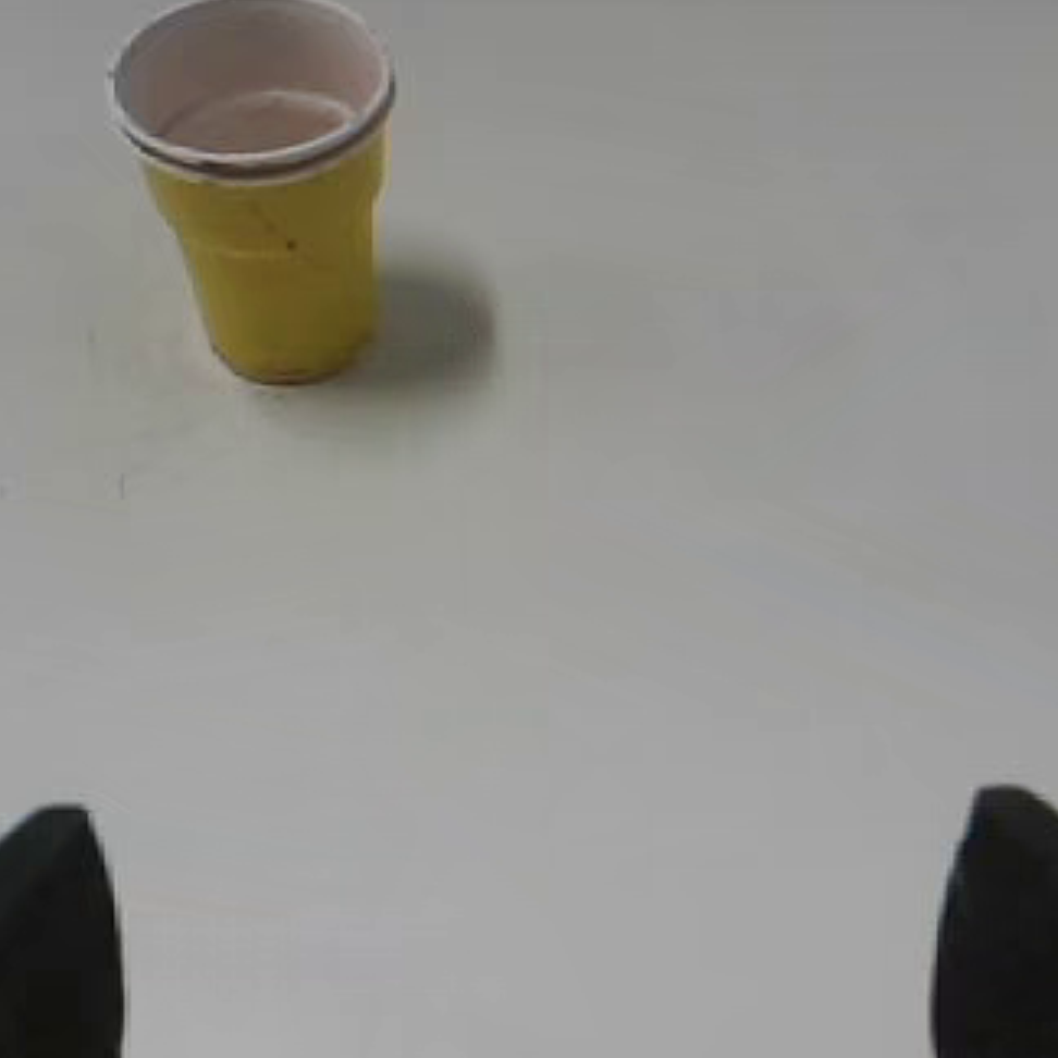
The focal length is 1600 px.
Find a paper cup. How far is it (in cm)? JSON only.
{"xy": [266, 184], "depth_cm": 38.1}
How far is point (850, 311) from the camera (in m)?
0.469
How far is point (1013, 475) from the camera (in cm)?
43.2
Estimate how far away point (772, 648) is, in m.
0.396
